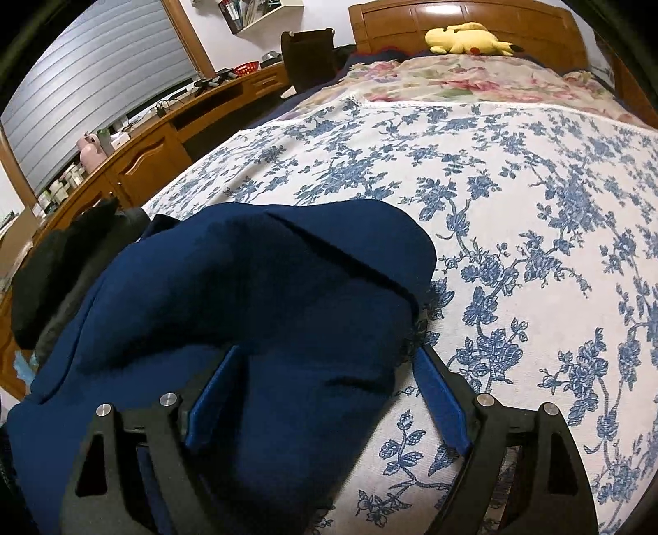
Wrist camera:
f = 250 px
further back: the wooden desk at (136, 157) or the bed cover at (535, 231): the wooden desk
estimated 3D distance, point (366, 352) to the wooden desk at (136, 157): 128.1 centimetres
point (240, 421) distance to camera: 8.1 centimetres
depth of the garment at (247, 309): 10.0 centimetres
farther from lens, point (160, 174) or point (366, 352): point (160, 174)
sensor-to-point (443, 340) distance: 10.4 centimetres
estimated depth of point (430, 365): 8.8 centimetres
